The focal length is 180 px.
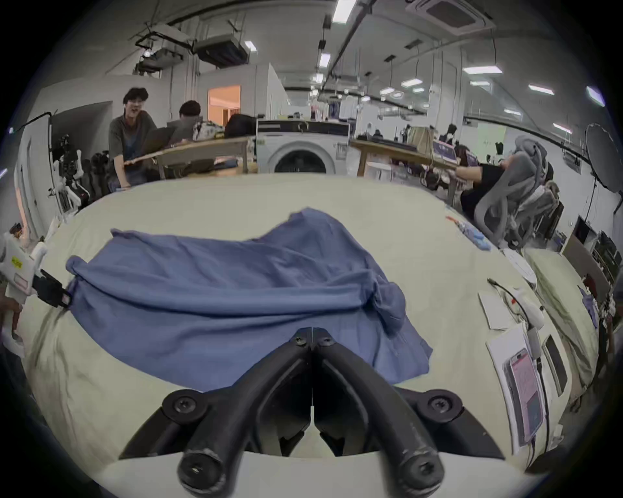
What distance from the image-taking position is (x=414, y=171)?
4158 millimetres

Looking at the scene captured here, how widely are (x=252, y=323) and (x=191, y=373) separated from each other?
0.300 feet

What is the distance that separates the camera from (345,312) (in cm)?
21.7

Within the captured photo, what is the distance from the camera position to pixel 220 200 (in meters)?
0.51

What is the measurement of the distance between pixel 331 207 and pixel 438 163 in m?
1.16

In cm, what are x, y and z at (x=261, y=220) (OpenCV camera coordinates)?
(-11.5, -6.5, 41.2)

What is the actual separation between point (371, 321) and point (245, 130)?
1.24 m

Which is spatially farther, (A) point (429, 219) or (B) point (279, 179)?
(B) point (279, 179)

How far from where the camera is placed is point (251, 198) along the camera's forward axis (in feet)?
1.74

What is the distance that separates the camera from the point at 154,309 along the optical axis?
0.18 m

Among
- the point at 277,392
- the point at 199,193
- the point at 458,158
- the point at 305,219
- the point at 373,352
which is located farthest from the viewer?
the point at 458,158

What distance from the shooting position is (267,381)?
63mm

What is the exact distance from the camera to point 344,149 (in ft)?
3.48

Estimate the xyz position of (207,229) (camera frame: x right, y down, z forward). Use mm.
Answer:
(-230, -43, 366)

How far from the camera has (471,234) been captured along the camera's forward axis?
0.45 metres

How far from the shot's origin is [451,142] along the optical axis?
2.56 metres

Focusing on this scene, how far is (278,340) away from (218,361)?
0.07 m

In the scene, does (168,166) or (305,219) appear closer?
(305,219)

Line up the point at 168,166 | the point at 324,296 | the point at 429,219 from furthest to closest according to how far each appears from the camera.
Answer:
the point at 168,166
the point at 429,219
the point at 324,296

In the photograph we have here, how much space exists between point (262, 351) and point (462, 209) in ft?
4.61

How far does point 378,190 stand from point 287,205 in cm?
42.0

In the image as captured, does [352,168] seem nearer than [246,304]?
No

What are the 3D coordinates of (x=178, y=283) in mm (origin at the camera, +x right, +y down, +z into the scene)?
(-193, 50, 220)
